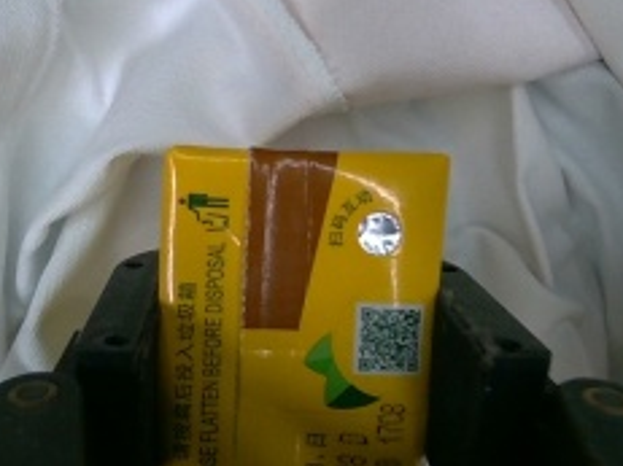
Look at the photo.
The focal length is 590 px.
### Estimate how far from the lens the yellow drink carton located at (300, 359) is. Measure in cm. (Use 'absent' if it's out of view.)
8.5

### camera to pixel (4, 157) distance pls
Measure in cm.
14.4

